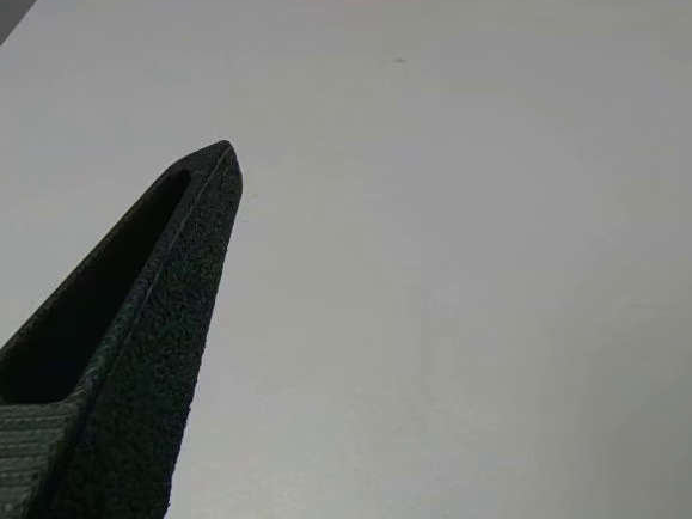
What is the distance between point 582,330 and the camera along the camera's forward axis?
0.249 m

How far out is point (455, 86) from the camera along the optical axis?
0.347 meters

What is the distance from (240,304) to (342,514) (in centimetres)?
9.1

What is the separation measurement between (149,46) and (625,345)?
298mm

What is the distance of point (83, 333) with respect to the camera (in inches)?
3.46

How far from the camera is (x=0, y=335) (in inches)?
12.09

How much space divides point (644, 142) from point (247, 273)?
0.542 feet

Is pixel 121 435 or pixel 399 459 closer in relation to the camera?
pixel 121 435

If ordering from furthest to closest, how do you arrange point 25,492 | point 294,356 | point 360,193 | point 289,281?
point 360,193 → point 289,281 → point 294,356 → point 25,492

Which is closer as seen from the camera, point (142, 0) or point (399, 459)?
point (399, 459)

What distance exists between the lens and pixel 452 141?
32.3cm

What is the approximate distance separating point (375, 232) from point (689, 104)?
0.476 feet

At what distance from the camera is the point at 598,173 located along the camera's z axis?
29.2 cm

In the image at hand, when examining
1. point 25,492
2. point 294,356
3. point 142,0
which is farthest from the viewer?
point 142,0

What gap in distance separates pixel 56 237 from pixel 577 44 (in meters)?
0.243

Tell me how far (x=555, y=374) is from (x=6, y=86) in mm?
323

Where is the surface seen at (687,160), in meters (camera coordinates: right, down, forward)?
(0.135, -0.038, 0.286)

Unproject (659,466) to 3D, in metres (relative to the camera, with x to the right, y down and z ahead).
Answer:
(0.089, 0.060, 0.214)

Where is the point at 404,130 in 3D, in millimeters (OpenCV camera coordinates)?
(26, -56, 334)

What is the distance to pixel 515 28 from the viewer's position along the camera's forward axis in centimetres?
36.8

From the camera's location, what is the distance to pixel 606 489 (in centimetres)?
21.4

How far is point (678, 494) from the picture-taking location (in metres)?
0.207

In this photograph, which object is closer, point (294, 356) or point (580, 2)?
point (294, 356)
